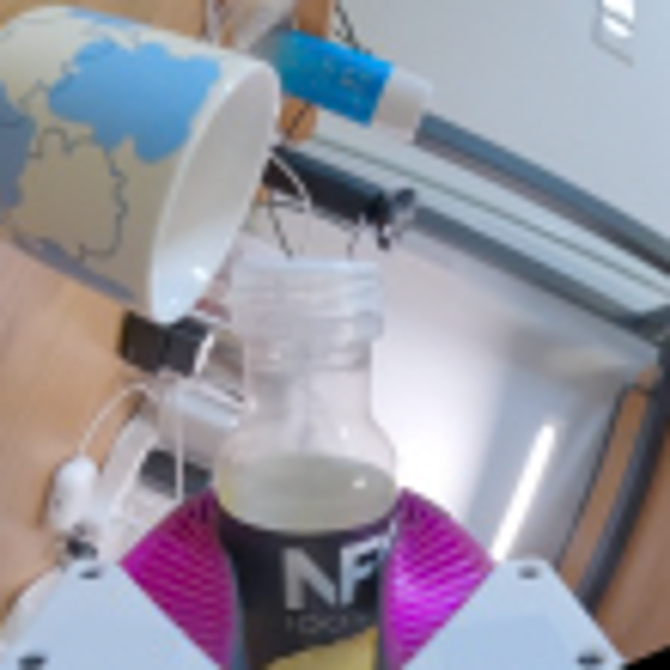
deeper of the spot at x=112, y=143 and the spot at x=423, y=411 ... The spot at x=423, y=411
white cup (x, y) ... x=76, y=149
